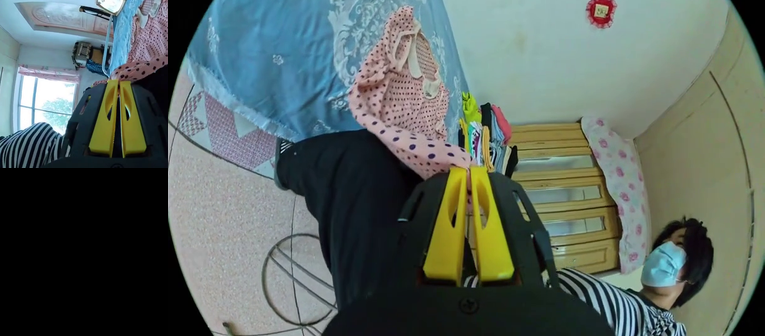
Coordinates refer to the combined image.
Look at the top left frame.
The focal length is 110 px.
Depth to the point at [52, 59], please.
[A] 173 cm [B] 1306 cm [C] 340 cm [D] 666 cm
Answer: C
Depth to the point at [95, 40], please.
[A] 244 cm [B] 367 cm
Answer: A
Depth to the point at [94, 139], please.
[A] 32 cm [B] 7 cm [C] 19 cm [D] 11 cm
Answer: B
